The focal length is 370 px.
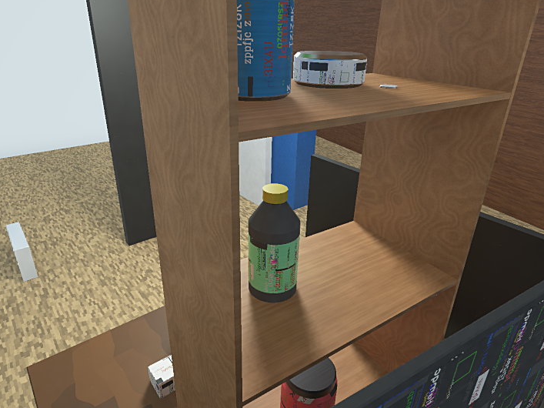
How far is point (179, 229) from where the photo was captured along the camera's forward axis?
1.221ft

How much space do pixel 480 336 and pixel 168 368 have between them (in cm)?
55.6

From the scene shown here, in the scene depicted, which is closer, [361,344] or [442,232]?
[442,232]

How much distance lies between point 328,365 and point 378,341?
0.553 feet

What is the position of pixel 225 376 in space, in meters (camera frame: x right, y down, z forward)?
(-0.045, 0.162, 0.354)

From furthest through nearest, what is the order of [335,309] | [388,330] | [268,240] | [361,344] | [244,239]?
[244,239]
[361,344]
[388,330]
[335,309]
[268,240]

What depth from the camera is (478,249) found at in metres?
0.716

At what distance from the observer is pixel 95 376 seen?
0.673 metres

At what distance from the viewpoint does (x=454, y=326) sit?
80.1 cm

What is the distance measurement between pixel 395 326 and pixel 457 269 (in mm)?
181

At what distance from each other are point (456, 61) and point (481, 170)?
13.8 cm

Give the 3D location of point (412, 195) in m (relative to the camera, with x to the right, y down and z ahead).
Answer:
(0.209, -0.013, 0.556)

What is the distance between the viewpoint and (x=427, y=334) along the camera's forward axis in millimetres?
593

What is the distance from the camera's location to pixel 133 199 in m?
2.380

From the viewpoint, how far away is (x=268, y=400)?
2.076 feet

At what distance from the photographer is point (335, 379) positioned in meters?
0.566
